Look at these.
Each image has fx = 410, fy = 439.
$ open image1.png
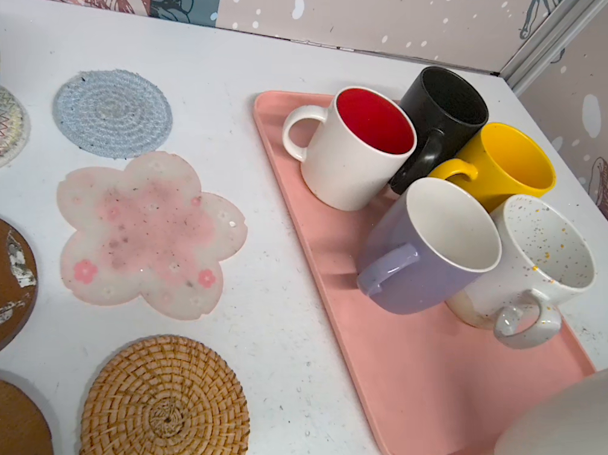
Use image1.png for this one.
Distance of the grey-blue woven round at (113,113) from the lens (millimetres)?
380 mm

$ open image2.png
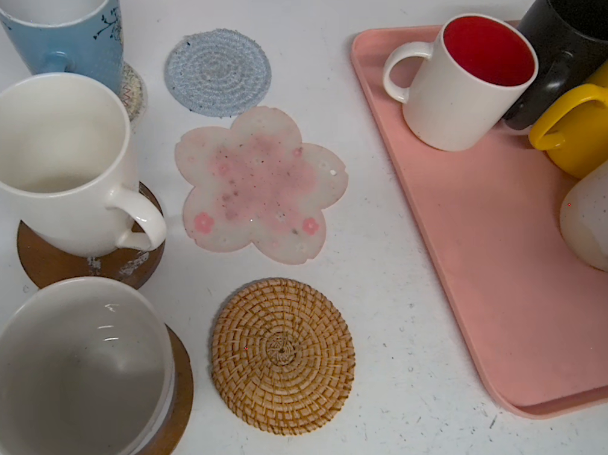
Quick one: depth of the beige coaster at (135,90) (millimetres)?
383 mm

